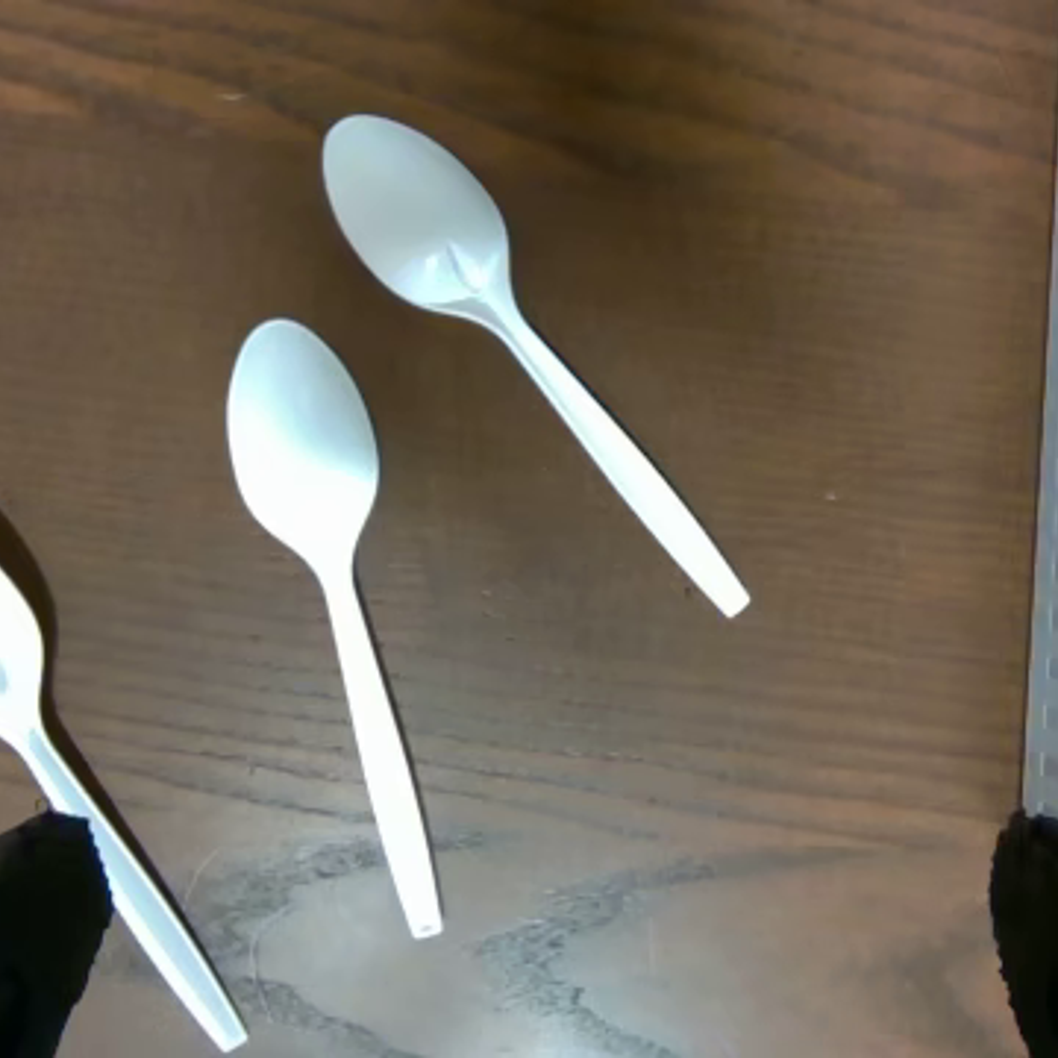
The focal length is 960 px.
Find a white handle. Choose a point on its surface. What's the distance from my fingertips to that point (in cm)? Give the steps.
Where the fingertips would meet: pixel (526, 868), depth ≈ 9.5 cm
White handle: pixel (374, 724), depth ≈ 25.5 cm
Forward = object depth - fingertip depth = 25.5 - 9.5 = 16.0 cm
Right of the fingertips ≈ -4.2 cm
Down from the fingertips ≈ 1.8 cm
Straight-line distance = √(forward² + right² + down²) = √(16.0² + (-4.2)² + 1.8²) = 16.6 cm
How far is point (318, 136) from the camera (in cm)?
25.1
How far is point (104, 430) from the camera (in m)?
0.248
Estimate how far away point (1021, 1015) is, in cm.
9.0
